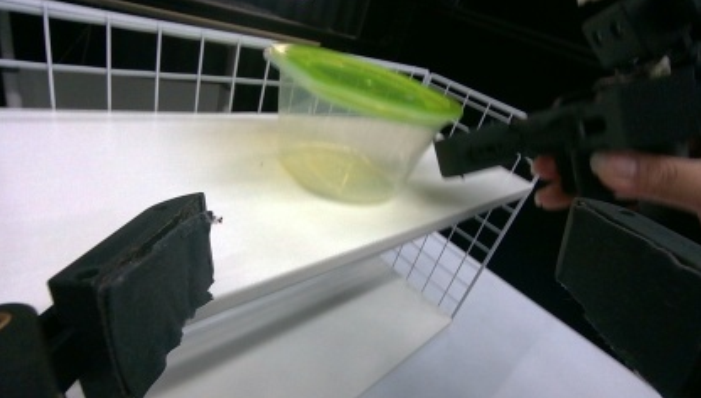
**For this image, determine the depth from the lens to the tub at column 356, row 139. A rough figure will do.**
It's 18 centimetres away.

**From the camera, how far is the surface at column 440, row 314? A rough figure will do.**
43 centimetres from the camera.

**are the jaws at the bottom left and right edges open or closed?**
They're open, with a wide gap between them.

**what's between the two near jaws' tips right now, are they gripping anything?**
Nothing gripped

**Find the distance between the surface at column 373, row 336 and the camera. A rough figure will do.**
Maybe 37 centimetres.

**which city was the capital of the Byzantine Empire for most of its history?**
Constantinople

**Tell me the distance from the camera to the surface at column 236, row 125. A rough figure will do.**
Approximately 25 centimetres.

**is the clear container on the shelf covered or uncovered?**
It's covered with a green lid.

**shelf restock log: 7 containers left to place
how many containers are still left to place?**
There are 7 containers left to place.

